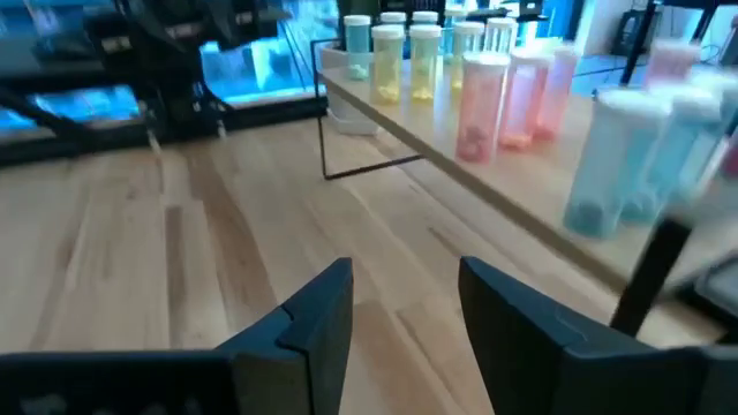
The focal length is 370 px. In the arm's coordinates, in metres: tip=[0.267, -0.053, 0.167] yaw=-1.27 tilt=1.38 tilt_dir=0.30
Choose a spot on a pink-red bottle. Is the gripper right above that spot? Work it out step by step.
Pink-red bottle: at (486, 65)
Spot straight below the gripper: below the image
Gap right in the image ≈ 0.049 m
Gap up in the image ≈ 0.129 m
Image right, in the arm's axes = (cos(yaw), sin(yaw)) = (cos(-1.27), sin(-1.27)) = (0.296, -0.955)
Image up, in the arm's axes = (-sin(yaw), cos(yaw)) = (0.955, 0.296)
Move = gap right × image right + gap up × image up = 0.049 × (0.296, -0.955) + 0.129 × (0.955, 0.296) = (0.138, -0.009) m
Target = tip + move = (0.267, -0.053) + (0.138, -0.009) = (0.405, -0.062) m
Distance to move = √(0.138² + (-0.009)²) = 0.138 m
Lined up (within 0.02 m)? 0.138 ≥ 0.02, so no
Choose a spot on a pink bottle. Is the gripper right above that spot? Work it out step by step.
Pink bottle: at (526, 74)
Spot straight below the gripper: below the image
Gap right in the image ≈ 0.078 m
Gap up in the image ≈ 0.148 m
Image right, in the arm's axes = (cos(yaw), sin(yaw)) = (cos(-1.27), sin(-1.27)) = (0.296, -0.955)
Image up, in the arm's axes = (-sin(yaw), cos(yaw)) = (0.955, 0.296)
Move = gap right × image right + gap up × image up = 0.078 × (0.296, -0.955) + 0.148 × (0.955, 0.296) = (0.164, -0.031) m
Target = tip + move = (0.267, -0.053) + (0.164, -0.031) = (0.431, -0.084) m
Distance to move = √(0.164² + (-0.031)²) = 0.167 m
Lined up (within 0.02 m)? 0.167 ≥ 0.02, so no
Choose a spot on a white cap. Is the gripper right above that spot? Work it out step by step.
White cap: at (354, 19)
Spot straight below the gripper: below the image
Gap right in the image ≈ -0.033 m
Gap up in the image ≈ 0.332 m
Image right, in the arm's axes = (cos(yaw), sin(yaw)) = (cos(-1.27), sin(-1.27)) = (0.296, -0.955)
Image up, in the arm's axes = (-sin(yaw), cos(yaw)) = (0.955, 0.296)
Move = gap right × image right + gap up × image up = -0.033 × (0.296, -0.955) + 0.332 × (0.955, 0.296) = (0.307, 0.130) m
Target = tip + move = (0.267, -0.053) + (0.307, 0.130) = (0.574, 0.077) m
Distance to move = √(0.307² + 0.130²) = 0.333 m
Lined up (within 0.02 m)? 0.333 ≥ 0.02, so no
